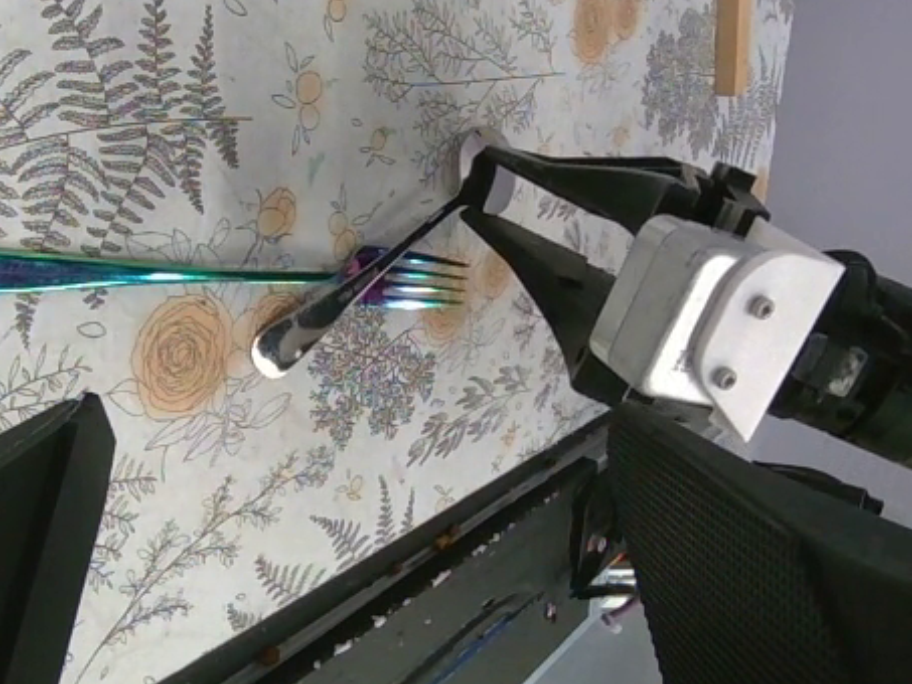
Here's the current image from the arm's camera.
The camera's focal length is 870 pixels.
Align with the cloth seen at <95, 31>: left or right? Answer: Left
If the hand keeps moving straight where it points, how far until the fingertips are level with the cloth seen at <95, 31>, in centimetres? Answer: 11.9 cm
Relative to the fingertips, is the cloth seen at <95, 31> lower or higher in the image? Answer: Higher
